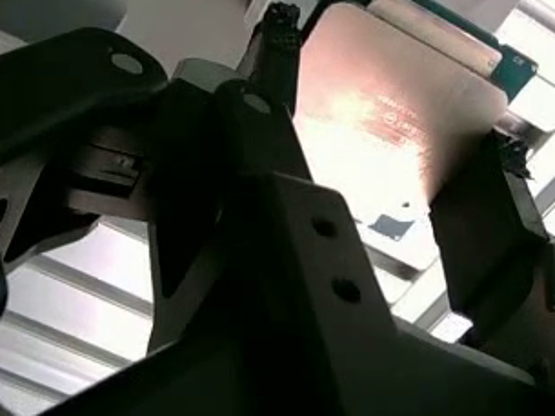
Question: What depth does the camera see the surface at (170, 324) at (millimetres)? Just the number.
Answer: 100

Question: In terms of distance to the camera, which is greater: the surface at (4, 148) or the surface at (144, 211)?
Answer: surface at (144, 211)

Question: the depth at the surface at (430, 93) (millimetres)? Just the number.
Answer: 141

Question: delta depth the surface at (332, 109) vs the surface at (503, 338) (millimetres)? Just the number.
Answer: 31

Question: If I drew a straight line from the surface at (4, 148) to the surface at (332, 109), how long would it be (millimetres)? Just the number.
Answer: 73

Question: What's the camera depth reading for the surface at (175, 99) (millimetres)? Just the number.
Answer: 112

Question: Determine the distance from the surface at (144, 211) to the surface at (170, 324). Give it in millimetres. Just the number.
Answer: 20

